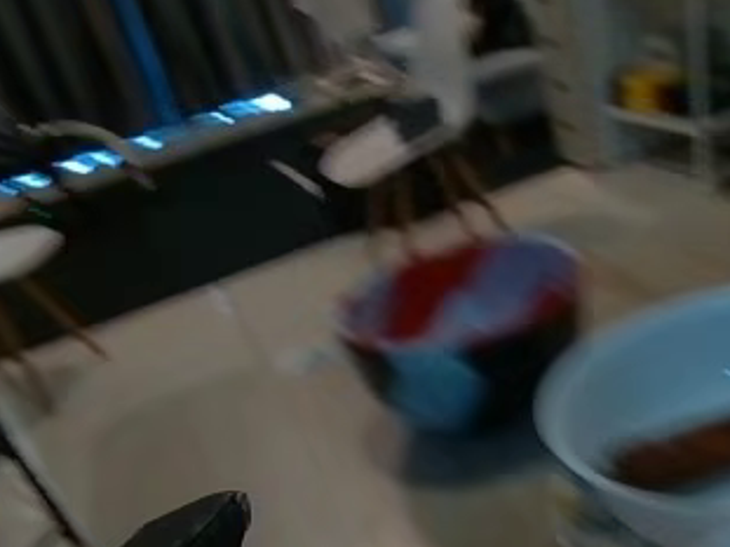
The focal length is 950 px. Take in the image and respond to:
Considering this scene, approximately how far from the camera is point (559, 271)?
0.521 metres

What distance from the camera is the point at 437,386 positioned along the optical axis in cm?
47.0

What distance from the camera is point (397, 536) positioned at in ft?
1.460

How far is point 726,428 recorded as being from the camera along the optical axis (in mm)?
379

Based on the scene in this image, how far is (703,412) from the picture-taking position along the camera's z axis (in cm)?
40.7

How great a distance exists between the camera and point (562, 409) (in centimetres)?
37.8
